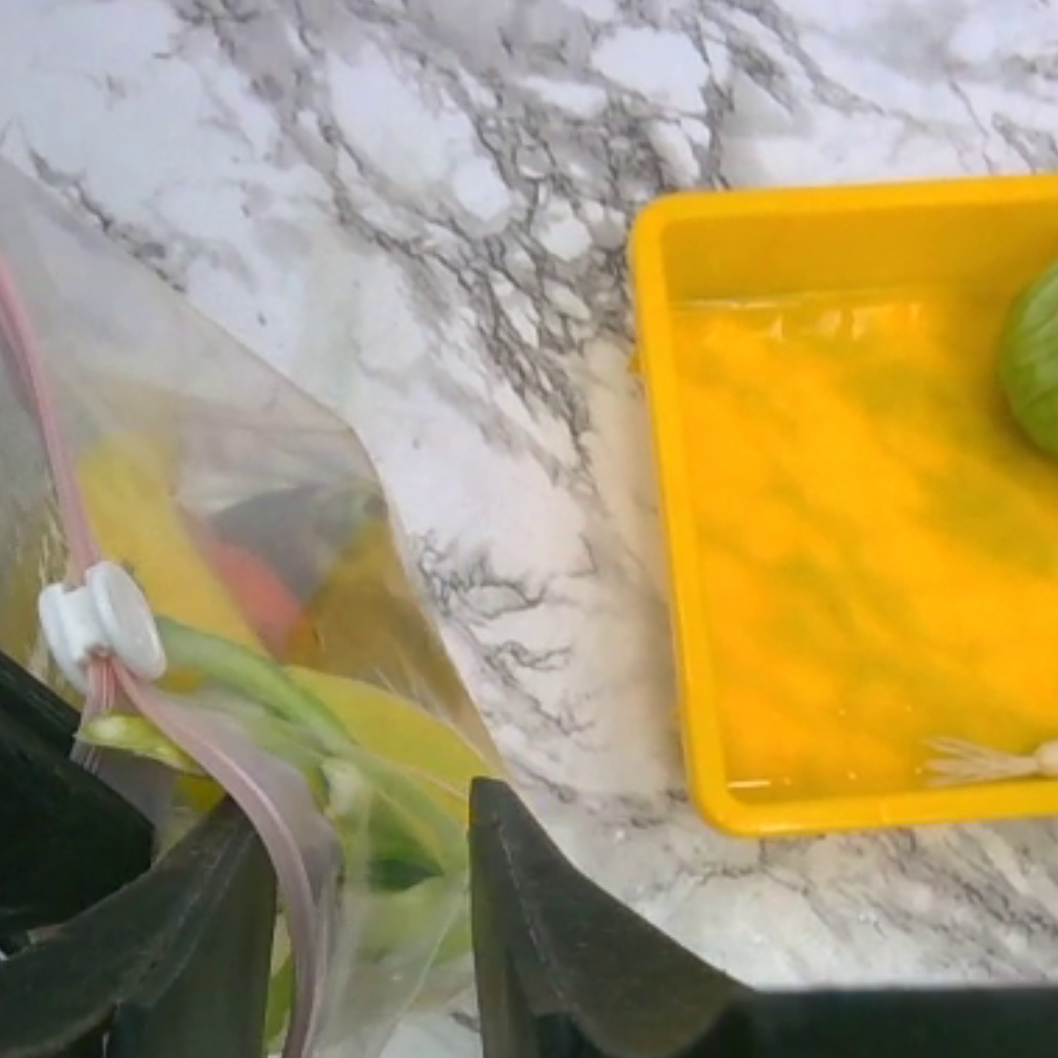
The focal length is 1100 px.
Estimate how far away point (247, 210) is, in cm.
49.2
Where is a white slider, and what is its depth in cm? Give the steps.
Pixel: (93, 621)
Edge pixels: (51, 655), (148, 612)
Size in the image = sqrt((148 - 51)^2 + (655 - 612)^2) = 106 px
True size ≈ 1.2 cm
Depth = focal length * true size / size in the image = 1100 * 1.2 / 106 = 12.5 cm
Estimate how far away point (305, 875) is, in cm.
13.6
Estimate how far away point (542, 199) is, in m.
0.492
